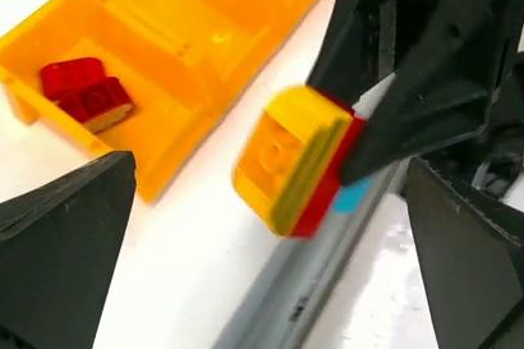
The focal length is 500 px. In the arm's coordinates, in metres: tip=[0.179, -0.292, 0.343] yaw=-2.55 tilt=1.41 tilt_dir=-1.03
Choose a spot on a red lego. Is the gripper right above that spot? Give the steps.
Red lego: pixel (61, 77)
Going straight down, the gripper lands at: (177, 314)
Error right in the picture ≈ -0.133 m
Error up in the picture ≈ 0.200 m
Picture right, in the arm's axes = (cos(yaw), sin(yaw)) = (cos(-2.55), sin(-2.55)) = (-0.830, -0.558)
Picture up, in the arm's axes = (-sin(yaw), cos(yaw)) = (0.558, -0.830)
Move = error right × picture right + error up × picture up = -0.133 × (-0.830, -0.558) + 0.200 × (0.558, -0.830) = (0.222, -0.092) m
Target = tip + move = (0.179, -0.292) + (0.222, -0.092) = (0.401, -0.384) m
Length of the move = √(0.222² + (-0.092)²) = 0.240 m
Lined up (within 0.02 m)? 0.240 ≥ 0.02, so no
